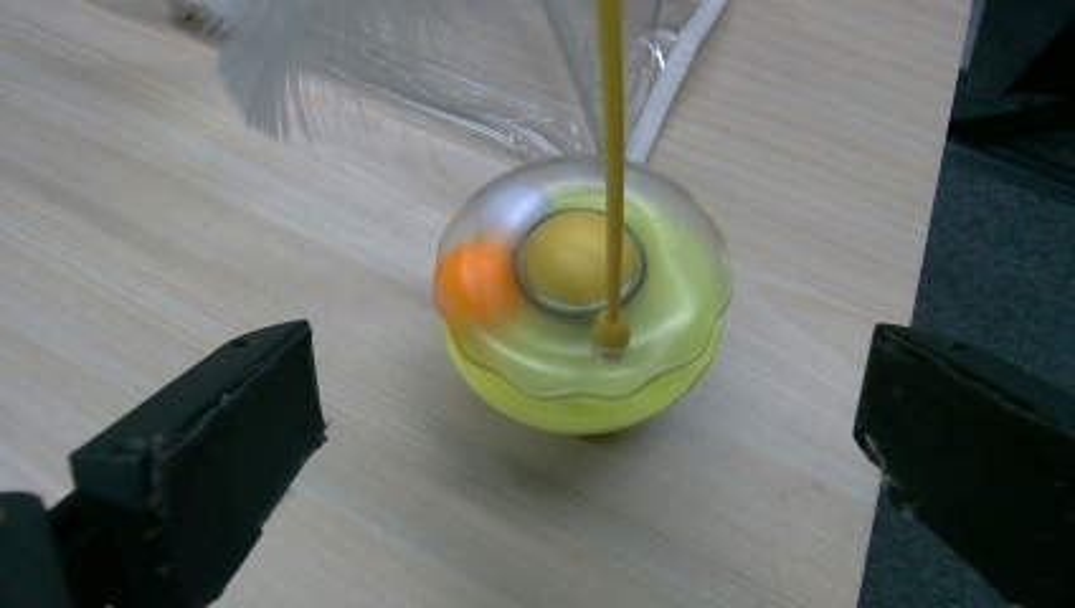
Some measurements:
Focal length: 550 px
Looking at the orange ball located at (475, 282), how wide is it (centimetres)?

2.3 centimetres

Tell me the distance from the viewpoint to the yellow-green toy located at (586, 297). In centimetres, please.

14.7 centimetres

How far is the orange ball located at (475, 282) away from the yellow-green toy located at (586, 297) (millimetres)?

31 millimetres

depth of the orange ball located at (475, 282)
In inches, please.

6.0 inches

